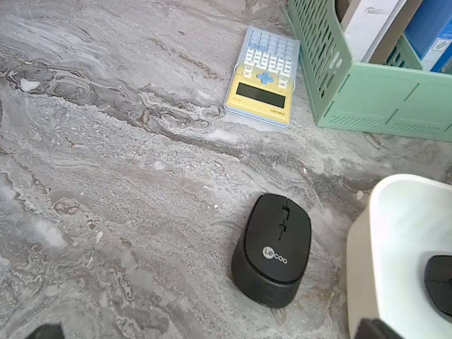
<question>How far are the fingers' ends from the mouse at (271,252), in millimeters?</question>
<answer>158 millimetres.</answer>
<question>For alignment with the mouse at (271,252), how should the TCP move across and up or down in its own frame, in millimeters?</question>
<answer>48 millimetres right, 85 millimetres down.</answer>
